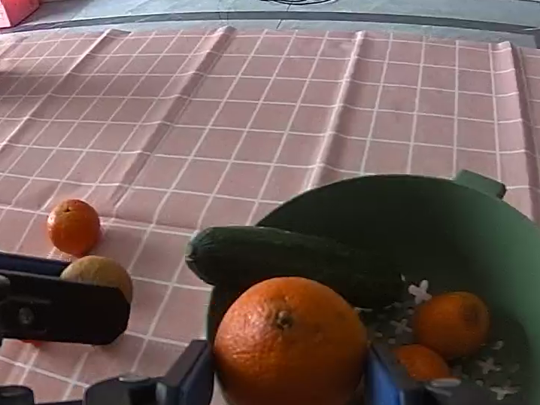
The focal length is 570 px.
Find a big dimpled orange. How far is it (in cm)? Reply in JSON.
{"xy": [290, 351], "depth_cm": 12.7}
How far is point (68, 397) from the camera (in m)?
0.34
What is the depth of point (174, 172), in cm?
48.8
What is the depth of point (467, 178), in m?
0.33
